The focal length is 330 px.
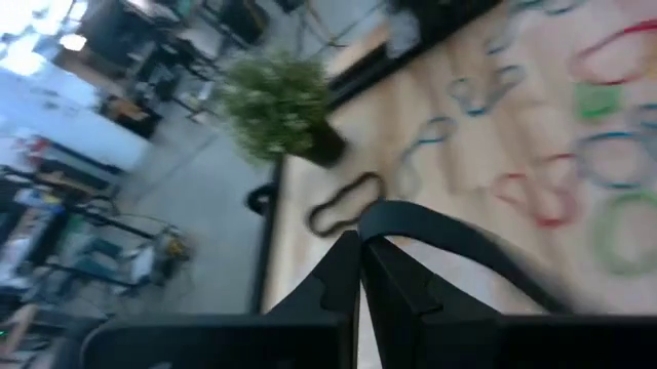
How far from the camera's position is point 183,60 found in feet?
12.996

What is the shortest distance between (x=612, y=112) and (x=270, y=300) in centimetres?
47.7

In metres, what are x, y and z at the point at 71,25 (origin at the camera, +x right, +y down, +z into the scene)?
(-2.831, -1.771, 3.582)

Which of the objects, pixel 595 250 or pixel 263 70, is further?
pixel 263 70

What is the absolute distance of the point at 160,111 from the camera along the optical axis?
4.680 metres

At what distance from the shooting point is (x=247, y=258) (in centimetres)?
217.5

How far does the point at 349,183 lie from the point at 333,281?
0.441m

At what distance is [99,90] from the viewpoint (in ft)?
13.533

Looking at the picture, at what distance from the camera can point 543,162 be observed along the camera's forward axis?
325mm

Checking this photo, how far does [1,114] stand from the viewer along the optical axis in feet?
12.794

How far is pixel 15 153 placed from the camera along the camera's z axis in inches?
157.96

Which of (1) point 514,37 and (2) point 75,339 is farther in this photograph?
(2) point 75,339

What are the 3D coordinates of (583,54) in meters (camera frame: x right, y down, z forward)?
(0.266, -0.140, 0.347)

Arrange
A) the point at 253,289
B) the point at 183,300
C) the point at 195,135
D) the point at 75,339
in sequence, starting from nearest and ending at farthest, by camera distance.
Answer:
the point at 253,289 → the point at 75,339 → the point at 183,300 → the point at 195,135

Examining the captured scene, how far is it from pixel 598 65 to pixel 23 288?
4.188 m

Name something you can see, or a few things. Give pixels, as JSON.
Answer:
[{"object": "black rubber band", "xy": [441, 235]}]

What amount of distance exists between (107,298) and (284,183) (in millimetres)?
3636

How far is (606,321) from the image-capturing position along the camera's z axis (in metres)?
0.035
